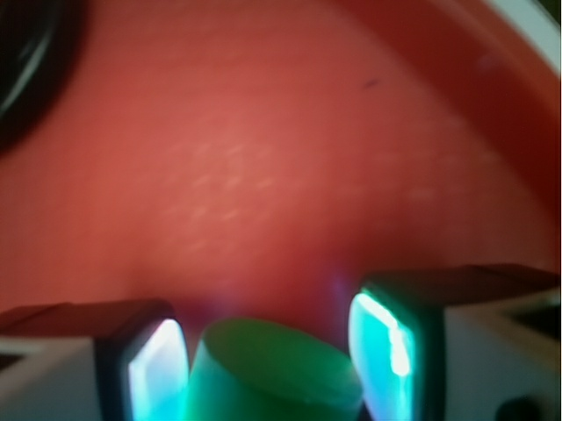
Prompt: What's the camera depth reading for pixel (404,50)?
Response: The camera sees pixel (404,50) at a depth of 0.079 m.

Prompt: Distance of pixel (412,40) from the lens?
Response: In this image, the depth of pixel (412,40) is roughly 0.079 m.

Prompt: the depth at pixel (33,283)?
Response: Pixel (33,283) has a depth from the camera of 0.088 m.

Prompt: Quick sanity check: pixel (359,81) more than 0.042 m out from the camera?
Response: yes

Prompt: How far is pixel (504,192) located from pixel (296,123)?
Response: The straight-line distance between pixel (504,192) and pixel (296,123) is 0.060 m.

